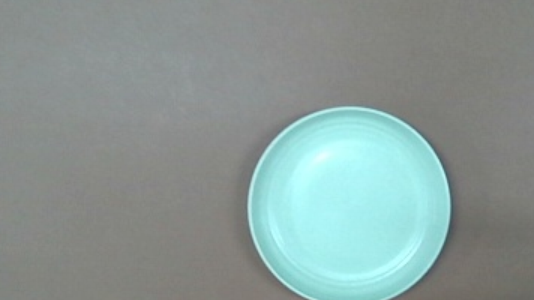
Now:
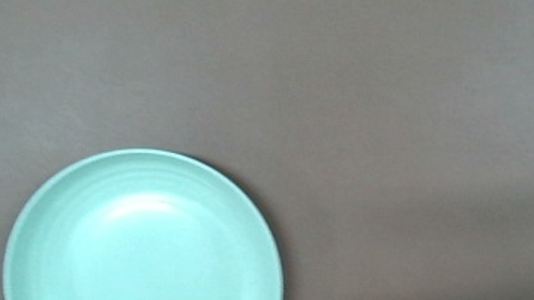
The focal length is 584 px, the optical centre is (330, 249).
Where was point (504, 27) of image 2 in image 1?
out of view
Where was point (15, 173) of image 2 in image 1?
[262, 115]
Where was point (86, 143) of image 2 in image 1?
[317, 99]
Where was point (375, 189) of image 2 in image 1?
[526, 160]
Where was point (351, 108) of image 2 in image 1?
[518, 96]
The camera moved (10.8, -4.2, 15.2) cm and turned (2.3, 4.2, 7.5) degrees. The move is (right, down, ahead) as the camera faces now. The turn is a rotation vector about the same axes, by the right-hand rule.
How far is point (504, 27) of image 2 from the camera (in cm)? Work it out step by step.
Same point in image 1: out of view, so can't triangulate
Depth ≈ 44.1 cm
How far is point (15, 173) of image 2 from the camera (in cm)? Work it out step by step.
Same point in image 1: (262, 115)
Lens distortion: small
With the camera's turn undone = (262, 115) rotated by (-2.3, -4.2, -7.5) degrees = (203, 151)
Disparity in x = 203 − 15 = 188 px
Pixels from centre = 203 − 330 = -127 px
Depth = (focal length × move right − pixels from centre × move ahead) / disparity = (584 × 10.8 − (-127) × 15.2) / 188 = (6307.2 − (-1930.4)) / 188 = 8237.6 / 188 = 43.8 cm
